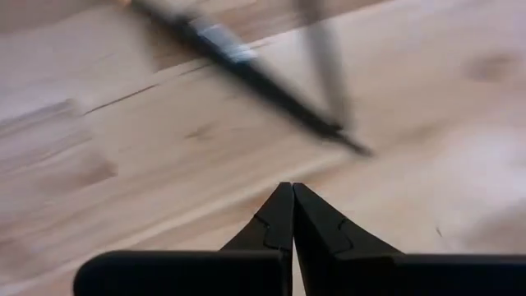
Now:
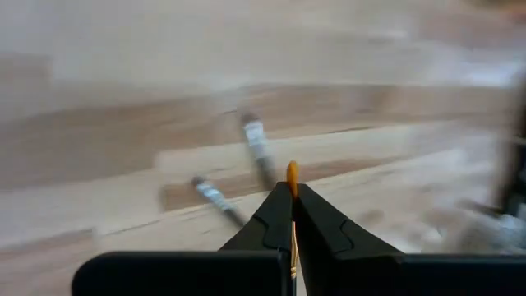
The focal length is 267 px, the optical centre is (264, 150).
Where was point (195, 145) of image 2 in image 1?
out of view
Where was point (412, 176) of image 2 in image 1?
out of view
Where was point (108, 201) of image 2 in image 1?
[68, 61]
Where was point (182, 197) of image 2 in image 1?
[173, 49]
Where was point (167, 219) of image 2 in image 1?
[164, 86]
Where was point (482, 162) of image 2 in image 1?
out of view
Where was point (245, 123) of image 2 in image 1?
out of view
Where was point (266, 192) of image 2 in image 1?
[305, 33]
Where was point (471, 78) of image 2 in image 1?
out of view
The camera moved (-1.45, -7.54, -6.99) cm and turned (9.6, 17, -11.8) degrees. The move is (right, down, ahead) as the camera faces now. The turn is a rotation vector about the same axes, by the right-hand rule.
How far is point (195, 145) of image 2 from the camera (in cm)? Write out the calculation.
Match in image 1: out of view, so can't triangulate
Depth ~ 18.4 cm
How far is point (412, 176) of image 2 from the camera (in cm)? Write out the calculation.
Match in image 1: out of view, so can't triangulate
Depth ~ 35.1 cm
